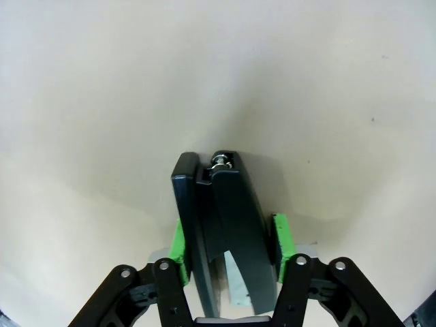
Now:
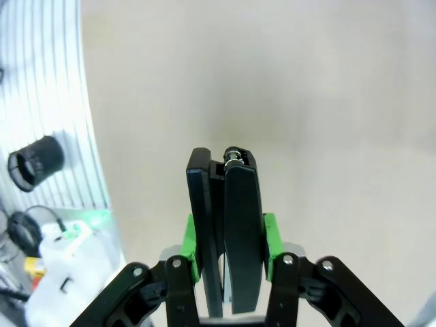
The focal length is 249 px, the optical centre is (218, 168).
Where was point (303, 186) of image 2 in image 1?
[90, 225]
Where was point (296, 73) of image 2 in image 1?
[102, 51]
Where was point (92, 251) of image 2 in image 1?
out of view
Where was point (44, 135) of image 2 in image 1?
out of view
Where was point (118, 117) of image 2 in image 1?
out of view
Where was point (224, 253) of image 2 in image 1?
moved
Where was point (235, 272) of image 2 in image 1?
moved
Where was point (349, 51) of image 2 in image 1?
[216, 34]
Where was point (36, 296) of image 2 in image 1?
out of view
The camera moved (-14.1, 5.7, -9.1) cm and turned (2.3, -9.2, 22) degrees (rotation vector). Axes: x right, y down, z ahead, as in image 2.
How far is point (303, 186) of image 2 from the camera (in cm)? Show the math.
In image 1: (90, 225)
Lens distortion: too large to triangulate
Estimated depth ≈ 26.8 cm
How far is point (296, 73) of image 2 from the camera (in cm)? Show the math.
In image 1: (102, 51)
Lens distortion: too large to triangulate
Estimated depth ≈ 22.3 cm
